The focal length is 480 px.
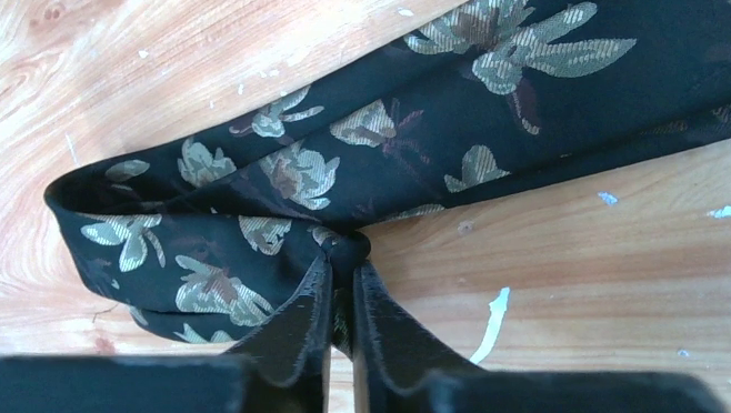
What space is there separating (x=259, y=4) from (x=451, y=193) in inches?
3.45

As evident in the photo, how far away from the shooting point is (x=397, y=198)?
0.448ft

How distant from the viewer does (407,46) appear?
0.132 metres

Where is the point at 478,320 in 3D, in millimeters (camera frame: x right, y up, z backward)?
(36, -36, -154)

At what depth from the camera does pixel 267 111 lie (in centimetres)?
15.4

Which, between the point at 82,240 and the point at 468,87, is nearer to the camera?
the point at 468,87

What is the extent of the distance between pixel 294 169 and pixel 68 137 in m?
0.135

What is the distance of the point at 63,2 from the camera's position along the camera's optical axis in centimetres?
19.2

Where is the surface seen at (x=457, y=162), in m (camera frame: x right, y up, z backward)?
(0.024, 0.011, -0.126)

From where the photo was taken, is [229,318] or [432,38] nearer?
[432,38]

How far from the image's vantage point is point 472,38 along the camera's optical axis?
126 mm

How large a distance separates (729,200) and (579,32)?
5.5 cm

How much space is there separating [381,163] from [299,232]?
3.6cm

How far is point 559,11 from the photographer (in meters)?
0.117

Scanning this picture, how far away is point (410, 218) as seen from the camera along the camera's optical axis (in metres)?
0.153

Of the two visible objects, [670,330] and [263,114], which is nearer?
[670,330]

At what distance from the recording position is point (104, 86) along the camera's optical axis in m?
0.195
